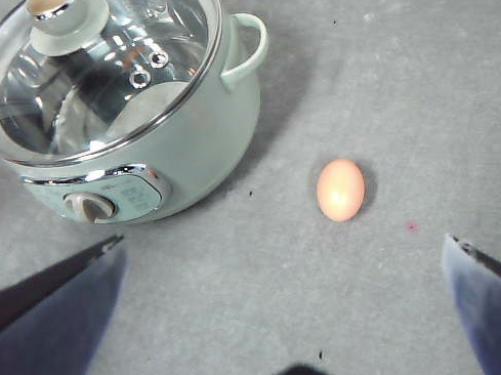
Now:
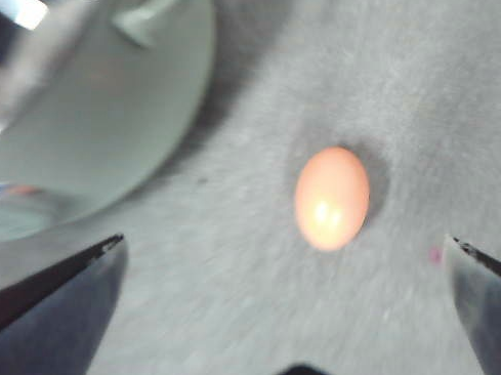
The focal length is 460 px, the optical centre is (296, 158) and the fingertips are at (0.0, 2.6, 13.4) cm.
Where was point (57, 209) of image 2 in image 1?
[169, 193]
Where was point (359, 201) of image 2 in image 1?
[358, 190]
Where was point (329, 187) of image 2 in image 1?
[339, 180]
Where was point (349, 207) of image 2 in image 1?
[352, 192]
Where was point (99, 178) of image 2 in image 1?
[194, 175]
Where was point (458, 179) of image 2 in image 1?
[421, 180]
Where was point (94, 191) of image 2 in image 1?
[189, 185]
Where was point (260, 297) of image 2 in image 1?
[294, 262]
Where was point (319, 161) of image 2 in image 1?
[331, 167]
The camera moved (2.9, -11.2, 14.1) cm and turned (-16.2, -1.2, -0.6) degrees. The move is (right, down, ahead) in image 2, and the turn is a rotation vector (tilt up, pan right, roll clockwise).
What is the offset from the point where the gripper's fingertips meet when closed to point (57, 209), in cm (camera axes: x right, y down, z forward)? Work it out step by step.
Same point in image 1: (169, 193)
Lens distortion: small
Corrected for the turn = (169, 193) rotated by (16.2, 1.2, 0.6) degrees = (177, 60)
Disparity in y = 60 - 209 = -149 px
Pixels from centre = 60 - 158 = -98 px
Depth = (focal length · move down - pixels from centre · move ahead) / disparity = (460 · (-11.2) - (-98) · 14.1) / (-149) = (-5152 - (-1381.8)) / (-149) = -3770.2 / (-149) = 25.3 cm
Right of the camera = (x - centre x) · depth / focal length = (57 - 296) · 25.3 / 460 = -13.1 cm
Down from the camera = (y - centre y) · depth / focal length = (209 - 158) · 25.3 / 460 = 2.8 cm
From the fingertips = (right, down, depth) - fingertips = (-13.1, 2.8, 25.3) - (0.0, 2.6, 13.4) = (-13.1, 0.2, 11.9) cm
Between the fingers? no
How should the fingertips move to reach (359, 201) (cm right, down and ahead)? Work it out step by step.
Same point in image 1: (358, 190)
Lens distortion: small
Corrected for the turn = (358, 190) rotated by (16.2, 1.2, 0.6) degrees = (370, 59)
Disparity in y = 59 - 201 = -142 px
Pixels from centre = 59 - 158 = -99 px
Depth = (focal length · move down - pixels from centre · move ahead) / disparity = (460 · (-11.2) - (-99) · 14.1) / (-142) = (-5152 - (-1395.9)) / (-142) = -3756.1 / (-142) = 26.5 cm
Right of the camera = (x - centre x) · depth / focal length = (359 - 296) · 26.5 / 460 = 3.6 cm
Down from the camera = (y - centre y) · depth / focal length = (201 - 158) · 26.5 / 460 = 2.5 cm
From the fingertips = (right, down, depth) - fingertips = (3.6, 2.5, 26.5) - (0.0, 2.6, 13.4) = (3.6, -0.1, 13.1) cm
Between the fingers? no
